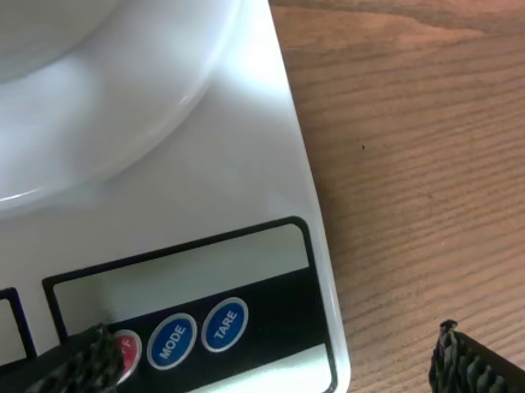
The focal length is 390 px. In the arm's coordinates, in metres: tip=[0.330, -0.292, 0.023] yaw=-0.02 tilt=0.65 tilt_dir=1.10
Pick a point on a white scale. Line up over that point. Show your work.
White scale: pixel (288, 387)
Going straight down, the gripper lands at: (260, 343)
Offset right in the picture ≈ 0.009 m
Offset up in the picture ≈ -0.013 m
Picture right, in the arm's axes = (cos(yaw), sin(yaw)) = (cos(-0.02), sin(-0.02)) = (1.000, -0.020)
Picture up, in the arm's axes = (-sin(yaw), cos(yaw)) = (0.020, 1.000)
Move = offset right * picture right + offset up * picture up = 0.009 * (1.000, -0.020) + (-0.013) * (0.020, 1.000) = (0.009, -0.013) m
Target = tip + move = (0.330, -0.292) + (0.009, -0.013) = (0.339, -0.305) m
Length of the move = sqrt(0.009^2 + (-0.013)^2) = 0.016 m
Lined up to begin with (within 0.02 m)? 0.016 < 0.02, so yes
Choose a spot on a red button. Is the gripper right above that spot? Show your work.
Red button: pixel (127, 349)
Going straight down, the gripper lands at: (260, 343)
Offset right in the picture ≈ -0.035 m
Offset up in the picture ≈ 0.000 m
Picture right, in the arm's axes = (cos(yaw), sin(yaw)) = (cos(-0.02), sin(-0.02)) = (1.000, -0.020)
Picture up, in the arm's axes = (-sin(yaw), cos(yaw)) = (0.020, 1.000)
Move = offset right * picture right + offset up * picture up = -0.035 * (1.000, -0.020) + 0.000 * (0.020, 1.000) = (-0.035, 0.001) m
Target = tip + move = (0.330, -0.292) + (-0.035, 0.001) = (0.295, -0.291) m
Length of the move = sqrt((-0.035)^2 + 0.001^2) = 0.035 m
Lined up (within 0.02 m)? 0.035 >= 0.02, so no
